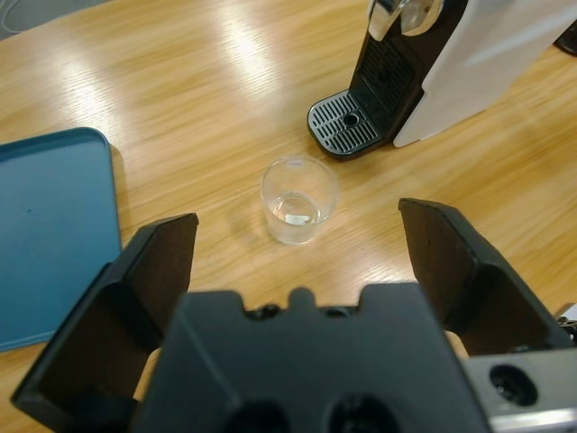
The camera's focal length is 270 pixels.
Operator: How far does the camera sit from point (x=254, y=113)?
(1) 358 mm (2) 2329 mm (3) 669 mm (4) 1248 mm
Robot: (1)
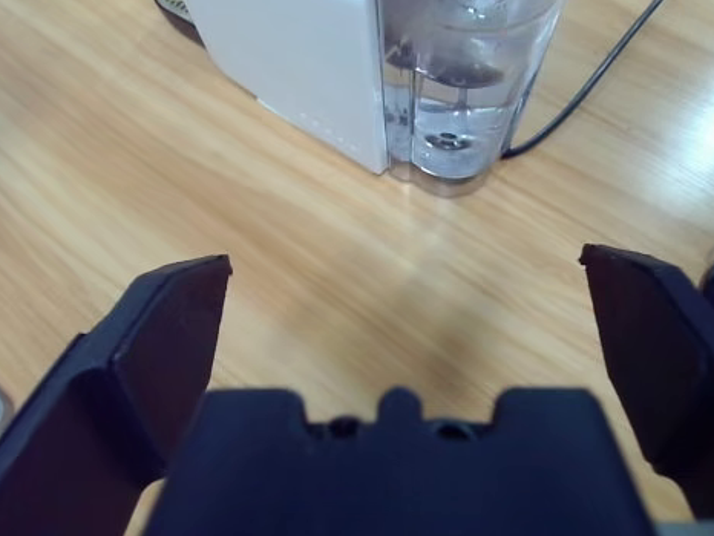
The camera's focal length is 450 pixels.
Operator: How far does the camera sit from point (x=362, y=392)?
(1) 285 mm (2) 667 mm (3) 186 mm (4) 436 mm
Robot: (1)
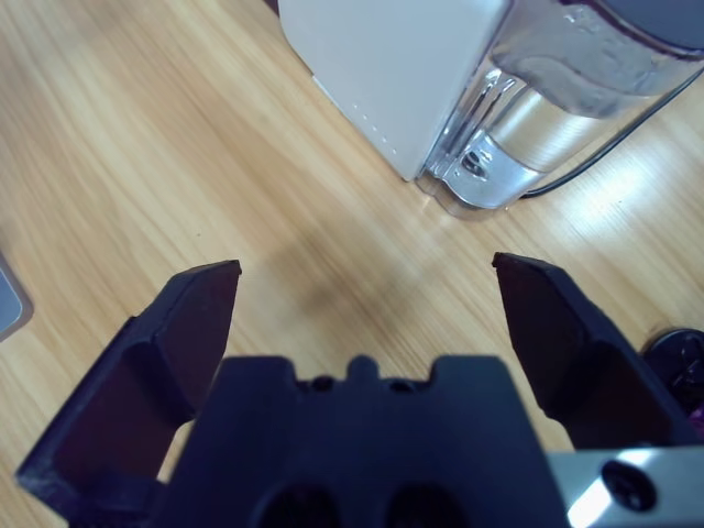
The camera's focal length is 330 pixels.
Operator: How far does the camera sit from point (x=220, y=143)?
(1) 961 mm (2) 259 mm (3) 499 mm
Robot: (2)
